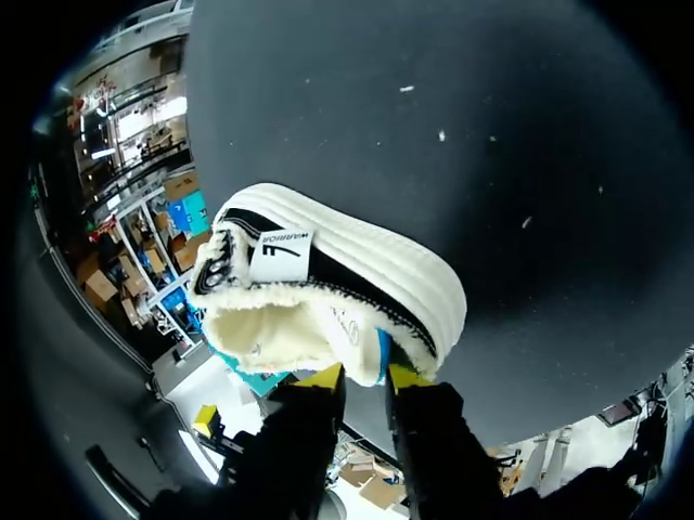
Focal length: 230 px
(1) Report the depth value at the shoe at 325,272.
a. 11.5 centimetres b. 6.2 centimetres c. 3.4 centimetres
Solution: a
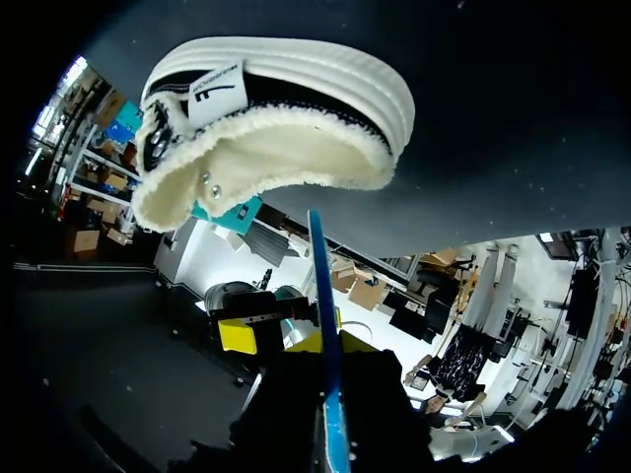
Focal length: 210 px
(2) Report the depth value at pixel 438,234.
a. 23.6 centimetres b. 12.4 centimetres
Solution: a
